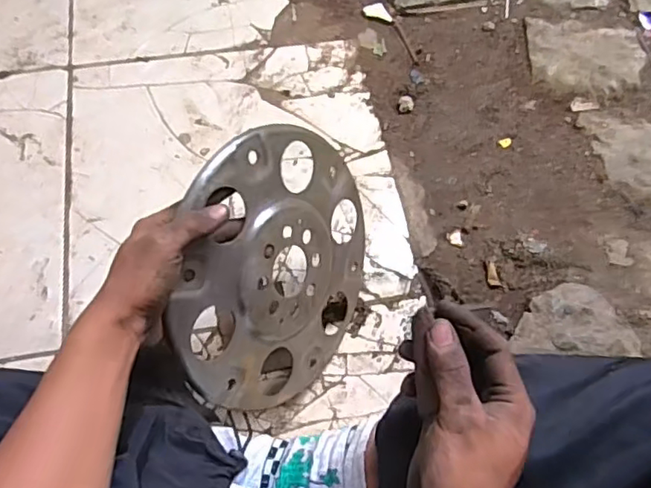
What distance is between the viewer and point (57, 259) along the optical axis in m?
0.703

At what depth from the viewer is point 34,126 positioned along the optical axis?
0.780 m

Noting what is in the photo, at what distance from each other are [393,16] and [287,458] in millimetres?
642

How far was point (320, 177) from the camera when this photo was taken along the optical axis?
0.577 metres

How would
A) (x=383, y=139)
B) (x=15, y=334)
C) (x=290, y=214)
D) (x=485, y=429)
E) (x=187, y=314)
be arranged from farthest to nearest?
1. (x=383, y=139)
2. (x=15, y=334)
3. (x=290, y=214)
4. (x=187, y=314)
5. (x=485, y=429)

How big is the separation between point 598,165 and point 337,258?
382 millimetres

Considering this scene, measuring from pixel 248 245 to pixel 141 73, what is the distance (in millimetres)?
431

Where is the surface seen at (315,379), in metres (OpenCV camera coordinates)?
(-0.010, 0.146, 0.637)

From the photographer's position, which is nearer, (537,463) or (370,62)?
(537,463)

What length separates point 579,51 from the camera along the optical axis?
0.820 meters

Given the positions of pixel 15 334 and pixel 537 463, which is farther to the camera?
pixel 15 334

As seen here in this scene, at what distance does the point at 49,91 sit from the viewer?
2.642 ft

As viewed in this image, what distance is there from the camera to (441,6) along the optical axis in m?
0.860

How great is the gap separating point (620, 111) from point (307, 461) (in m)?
0.624

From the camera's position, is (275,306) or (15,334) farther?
(15,334)

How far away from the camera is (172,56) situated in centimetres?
83.4

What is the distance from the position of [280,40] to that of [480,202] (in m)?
0.375

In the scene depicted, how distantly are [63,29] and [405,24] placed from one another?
490 mm

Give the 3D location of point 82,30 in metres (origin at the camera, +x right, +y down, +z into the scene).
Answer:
(-0.346, -0.305, 0.852)

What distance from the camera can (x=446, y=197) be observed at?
73.2 centimetres

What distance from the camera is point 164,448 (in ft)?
1.504

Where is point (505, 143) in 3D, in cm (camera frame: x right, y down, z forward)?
(24.0, -13.3, 77.0)

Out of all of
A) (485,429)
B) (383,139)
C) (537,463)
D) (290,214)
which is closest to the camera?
(485,429)
